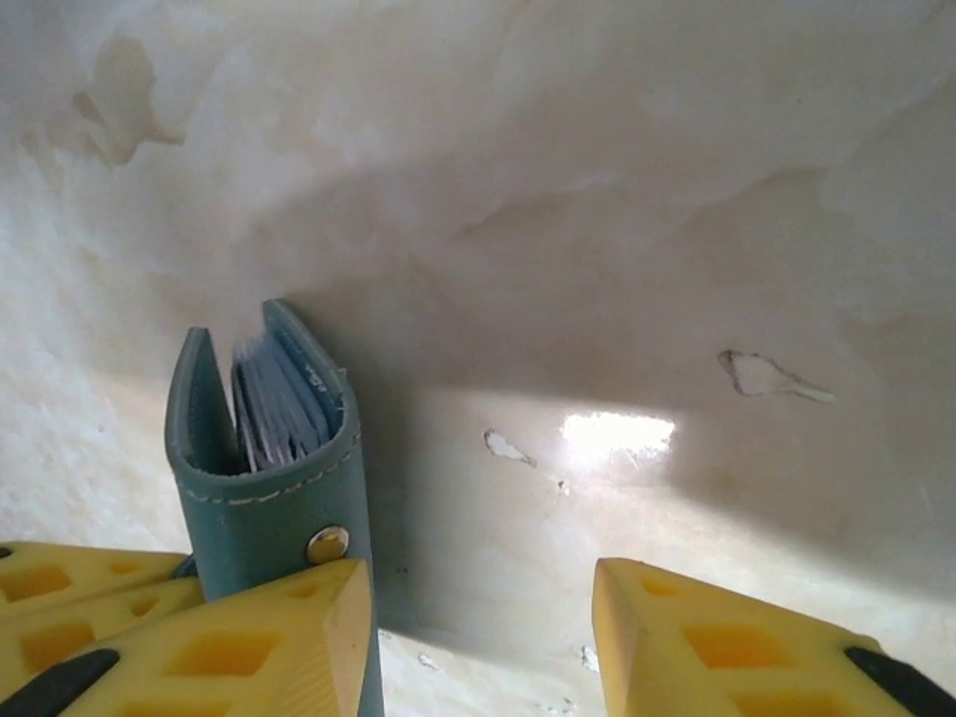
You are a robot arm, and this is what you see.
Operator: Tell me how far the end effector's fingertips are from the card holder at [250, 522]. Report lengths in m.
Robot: 0.037 meters
